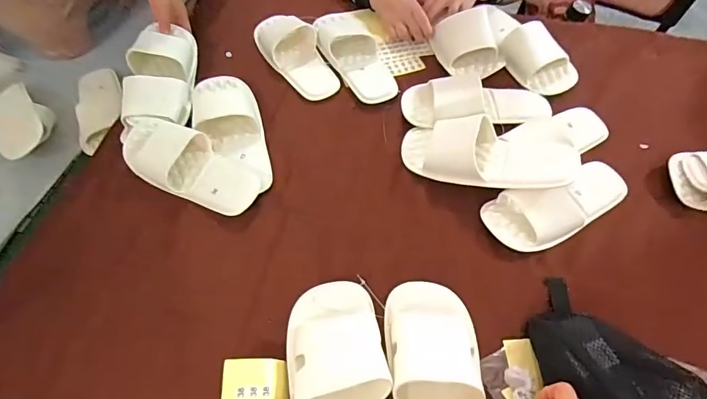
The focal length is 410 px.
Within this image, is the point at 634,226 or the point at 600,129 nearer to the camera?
the point at 634,226

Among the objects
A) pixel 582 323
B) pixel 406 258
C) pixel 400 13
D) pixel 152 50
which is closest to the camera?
pixel 582 323

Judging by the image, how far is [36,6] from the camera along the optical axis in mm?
800

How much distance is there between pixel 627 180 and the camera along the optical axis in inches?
25.27

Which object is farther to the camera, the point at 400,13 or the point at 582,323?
the point at 400,13

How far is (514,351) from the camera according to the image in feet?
1.699

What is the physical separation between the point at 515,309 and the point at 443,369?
0.145 metres

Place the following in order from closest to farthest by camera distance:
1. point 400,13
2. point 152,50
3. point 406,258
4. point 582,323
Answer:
point 582,323 → point 406,258 → point 152,50 → point 400,13

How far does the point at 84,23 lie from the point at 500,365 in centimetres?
99.8

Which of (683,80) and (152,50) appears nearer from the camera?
(152,50)

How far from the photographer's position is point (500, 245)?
0.583m

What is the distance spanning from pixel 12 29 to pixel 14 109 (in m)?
0.212

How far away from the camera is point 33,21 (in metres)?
0.815

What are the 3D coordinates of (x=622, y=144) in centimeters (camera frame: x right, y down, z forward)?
(44.7, -9.1, 68.9)

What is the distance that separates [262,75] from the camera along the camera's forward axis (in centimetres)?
74.1

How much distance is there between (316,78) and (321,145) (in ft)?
0.468

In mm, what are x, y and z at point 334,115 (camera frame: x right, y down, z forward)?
(-33, -144, 709)

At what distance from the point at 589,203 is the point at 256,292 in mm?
502

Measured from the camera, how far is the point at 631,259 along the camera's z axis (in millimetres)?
598

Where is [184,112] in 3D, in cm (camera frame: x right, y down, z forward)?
(-28.2, -14.4, 68.5)

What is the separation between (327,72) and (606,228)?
52.0cm

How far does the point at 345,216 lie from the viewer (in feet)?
2.003

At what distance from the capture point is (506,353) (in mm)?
517
